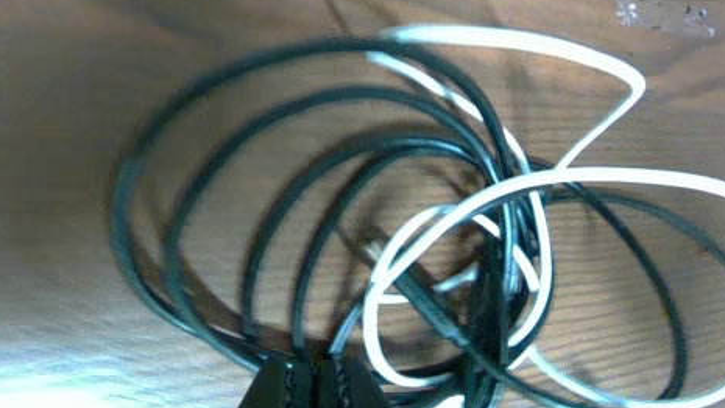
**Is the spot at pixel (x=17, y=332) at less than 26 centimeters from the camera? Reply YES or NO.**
YES

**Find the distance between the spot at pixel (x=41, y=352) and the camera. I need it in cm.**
about 13.0 centimeters

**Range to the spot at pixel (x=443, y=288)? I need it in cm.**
about 19.8 centimeters

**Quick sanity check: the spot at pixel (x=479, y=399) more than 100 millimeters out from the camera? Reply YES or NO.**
YES

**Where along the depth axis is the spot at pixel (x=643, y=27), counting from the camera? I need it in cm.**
about 26.7 centimeters

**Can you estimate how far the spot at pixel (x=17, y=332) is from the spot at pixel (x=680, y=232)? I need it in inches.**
about 11.9 inches

